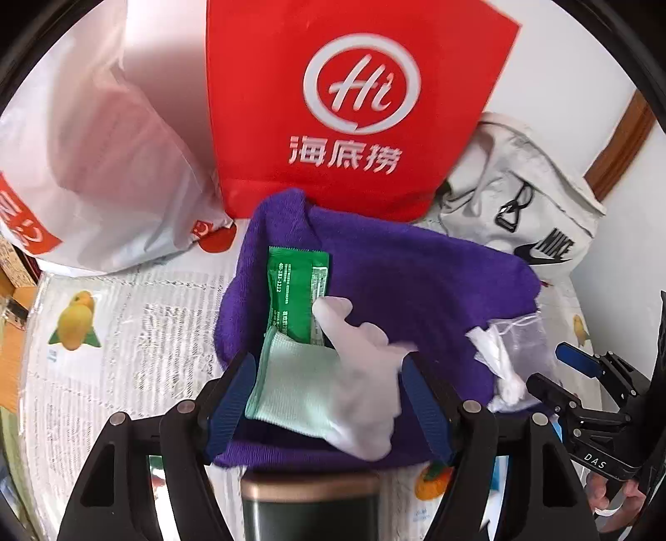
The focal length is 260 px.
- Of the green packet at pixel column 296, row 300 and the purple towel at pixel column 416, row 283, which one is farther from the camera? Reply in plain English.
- Of the purple towel at pixel column 416, row 283 and the green packet at pixel column 296, row 300, the more remote from the camera is the purple towel.
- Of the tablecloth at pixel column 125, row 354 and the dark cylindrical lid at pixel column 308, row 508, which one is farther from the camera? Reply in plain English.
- Of the dark cylindrical lid at pixel column 308, row 508 and the tablecloth at pixel column 125, row 354, the more remote from the camera is the tablecloth.
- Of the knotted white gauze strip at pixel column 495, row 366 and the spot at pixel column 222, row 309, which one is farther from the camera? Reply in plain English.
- Of the spot at pixel column 222, row 309 and the knotted white gauze strip at pixel column 495, row 366, the more remote from the camera is the knotted white gauze strip at pixel column 495, row 366.
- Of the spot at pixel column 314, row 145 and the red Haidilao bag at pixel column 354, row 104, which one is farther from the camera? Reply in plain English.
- Of the red Haidilao bag at pixel column 354, row 104 and the spot at pixel column 314, row 145, the more remote from the camera is the spot at pixel column 314, row 145.
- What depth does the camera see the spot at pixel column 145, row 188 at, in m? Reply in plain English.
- The spot at pixel column 145, row 188 lies at roughly 0.149 m from the camera.
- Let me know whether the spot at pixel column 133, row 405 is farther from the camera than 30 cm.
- No.
